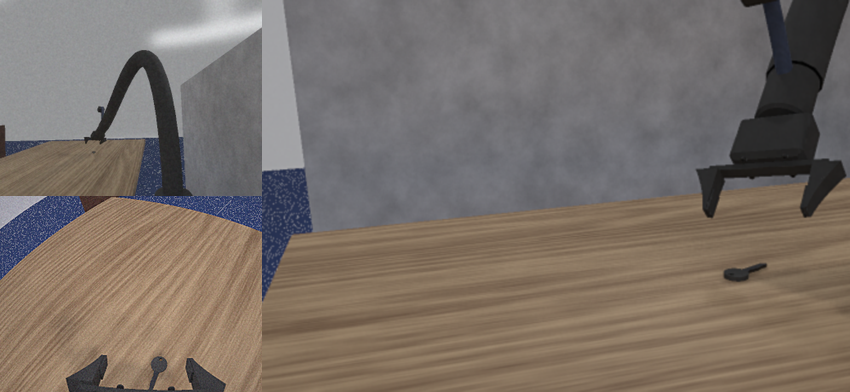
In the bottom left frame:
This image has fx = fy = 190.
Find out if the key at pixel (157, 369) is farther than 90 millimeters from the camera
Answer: Yep.
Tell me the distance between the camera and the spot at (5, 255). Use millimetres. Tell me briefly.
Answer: About 2187 millimeters from the camera.
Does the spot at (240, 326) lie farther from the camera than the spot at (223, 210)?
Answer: Nope.
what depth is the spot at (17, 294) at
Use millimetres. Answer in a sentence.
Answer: I'd estimate 351 millimeters.
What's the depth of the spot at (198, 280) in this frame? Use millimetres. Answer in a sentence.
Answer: It's 270 millimeters away.
